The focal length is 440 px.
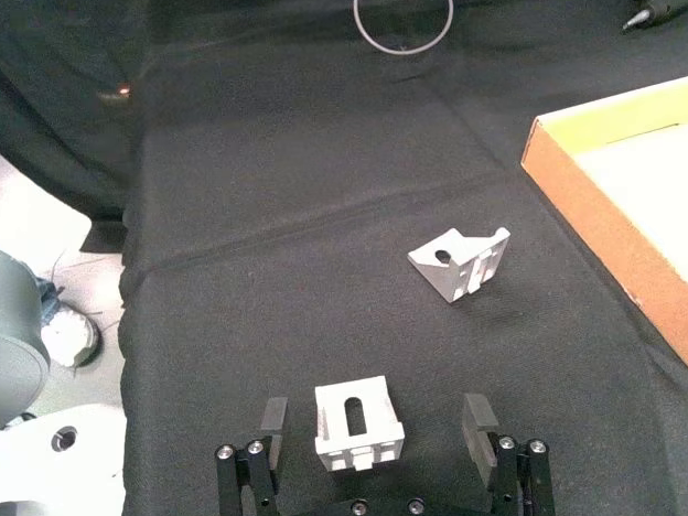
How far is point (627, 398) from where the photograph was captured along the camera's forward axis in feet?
0.693

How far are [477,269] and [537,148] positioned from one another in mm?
109

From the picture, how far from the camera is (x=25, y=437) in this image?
2.059ft

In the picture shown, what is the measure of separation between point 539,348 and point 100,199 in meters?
1.284

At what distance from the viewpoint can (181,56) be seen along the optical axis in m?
0.416

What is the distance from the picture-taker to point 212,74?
0.396 m

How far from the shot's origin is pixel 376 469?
0.653 feet

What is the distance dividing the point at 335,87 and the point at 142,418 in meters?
0.293

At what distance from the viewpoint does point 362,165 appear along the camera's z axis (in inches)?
12.48

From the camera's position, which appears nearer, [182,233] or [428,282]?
[428,282]

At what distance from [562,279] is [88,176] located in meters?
1.240

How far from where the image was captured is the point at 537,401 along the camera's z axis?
213 mm

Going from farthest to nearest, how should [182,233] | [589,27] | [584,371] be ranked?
[589,27] > [182,233] > [584,371]

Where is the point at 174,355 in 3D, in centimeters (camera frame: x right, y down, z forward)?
(-9.3, 5.4, 23.8)

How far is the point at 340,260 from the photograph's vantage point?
0.882ft

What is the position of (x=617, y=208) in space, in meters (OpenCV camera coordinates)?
(0.148, -0.026, 0.233)

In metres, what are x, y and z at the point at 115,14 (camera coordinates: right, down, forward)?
(-0.457, -0.486, 0.859)

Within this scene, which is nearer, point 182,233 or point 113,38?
point 182,233

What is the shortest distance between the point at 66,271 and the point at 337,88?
115.2 cm

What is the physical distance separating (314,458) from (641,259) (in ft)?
0.642

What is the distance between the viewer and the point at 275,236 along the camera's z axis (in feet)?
0.928

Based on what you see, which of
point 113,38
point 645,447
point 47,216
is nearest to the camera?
point 645,447

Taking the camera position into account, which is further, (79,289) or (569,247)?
(79,289)
